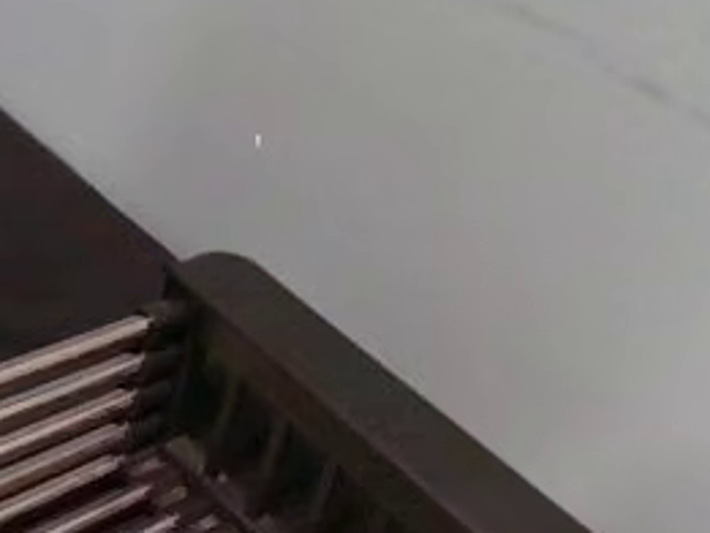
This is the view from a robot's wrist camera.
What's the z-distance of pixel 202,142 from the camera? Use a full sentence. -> The z-distance from the camera to pixel 202,142 is 0.502 m.
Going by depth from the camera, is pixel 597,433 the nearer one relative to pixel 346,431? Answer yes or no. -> No
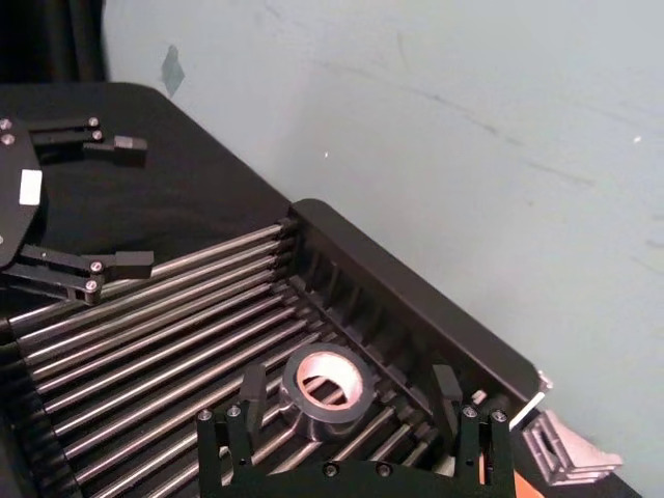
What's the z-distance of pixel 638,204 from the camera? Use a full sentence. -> The z-distance from the camera to pixel 638,204 is 0.255 m.
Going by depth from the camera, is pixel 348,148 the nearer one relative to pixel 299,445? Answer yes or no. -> No
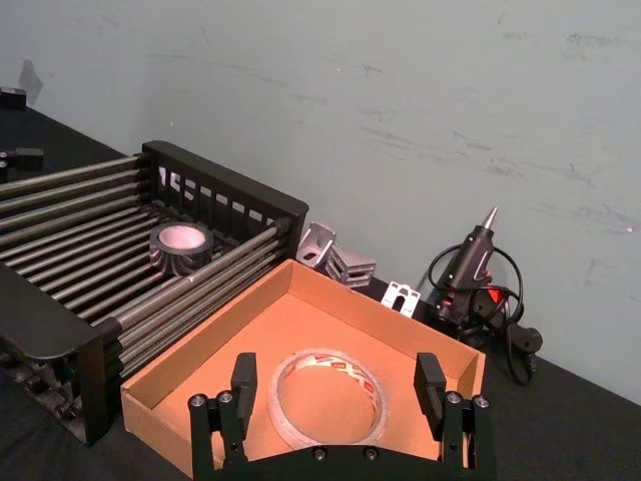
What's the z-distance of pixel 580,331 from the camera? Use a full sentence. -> The z-distance from the camera to pixel 580,331 is 0.395 m.
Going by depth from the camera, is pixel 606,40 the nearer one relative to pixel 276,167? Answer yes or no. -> Yes
